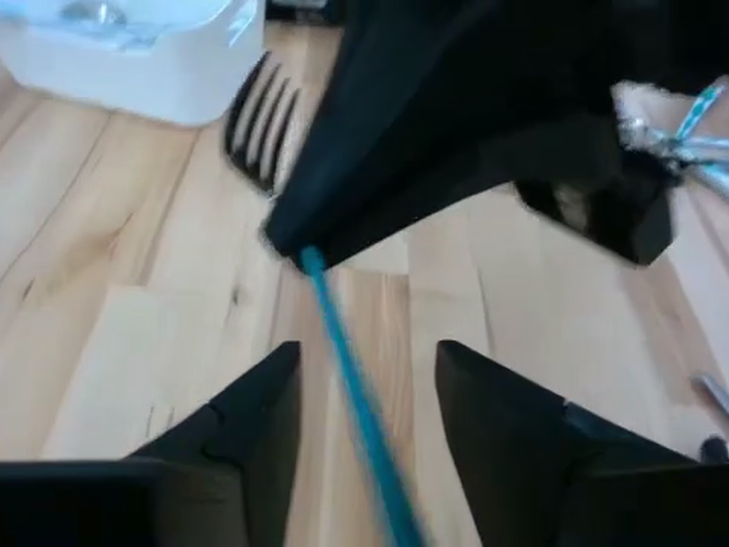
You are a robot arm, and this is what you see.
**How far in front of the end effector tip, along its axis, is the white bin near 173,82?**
About 27.4 centimeters along the axis.

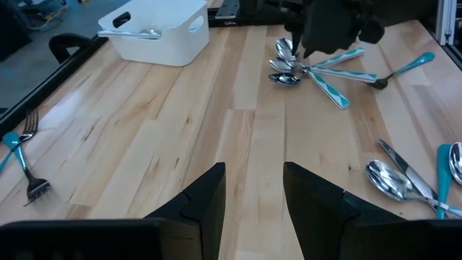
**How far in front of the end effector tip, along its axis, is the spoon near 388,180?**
About 11.9 centimeters along the axis.

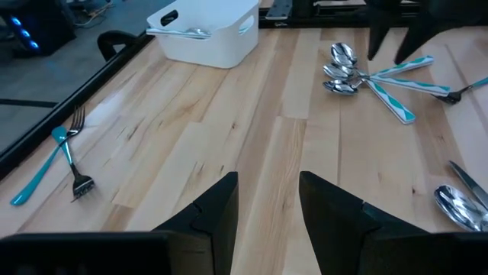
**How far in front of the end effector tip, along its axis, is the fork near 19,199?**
About 17.4 centimeters along the axis.

